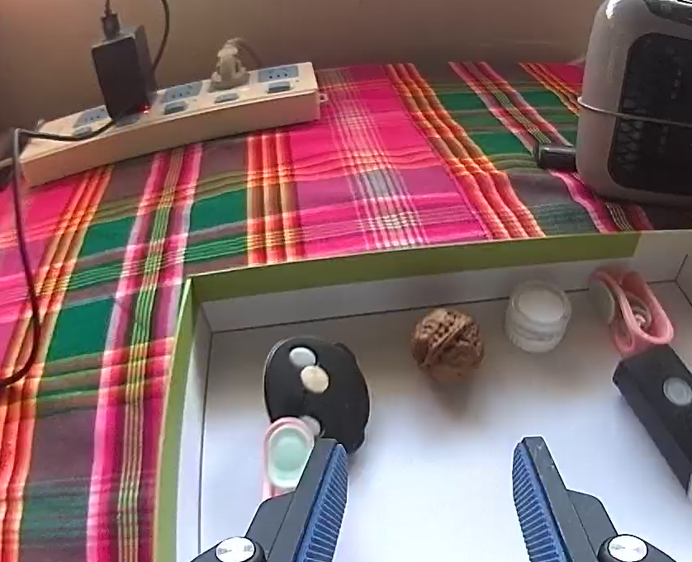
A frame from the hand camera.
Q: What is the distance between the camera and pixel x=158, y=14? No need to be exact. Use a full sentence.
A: The estimated depth of pixel x=158, y=14 from the camera is 45 centimeters.
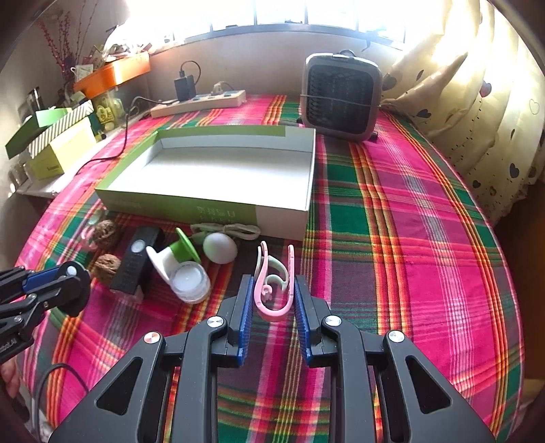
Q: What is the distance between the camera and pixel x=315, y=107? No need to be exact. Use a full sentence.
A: The estimated depth of pixel x=315, y=107 from the camera is 27 centimeters.
